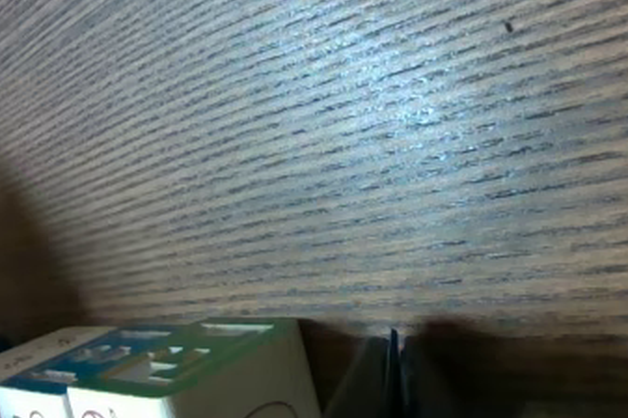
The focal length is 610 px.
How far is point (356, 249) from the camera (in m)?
0.102
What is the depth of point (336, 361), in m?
0.108
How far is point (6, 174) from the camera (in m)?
0.166
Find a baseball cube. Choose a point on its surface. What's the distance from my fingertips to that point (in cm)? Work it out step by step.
Where the fingertips would meet: at (399, 364), depth ≈ 9.5 cm
Baseball cube: at (202, 411), depth ≈ 8.9 cm
Ahead = object depth − fingertip depth = 8.9 − 9.5 = -0.6 cm
Right of the fingertips ≈ -2.9 cm
Down from the fingertips ≈ 0.5 cm
Total distance = √(ahead² + right² + down²) = √((-0.6)² + (-2.9)² + 0.5²) = 3.0 cm
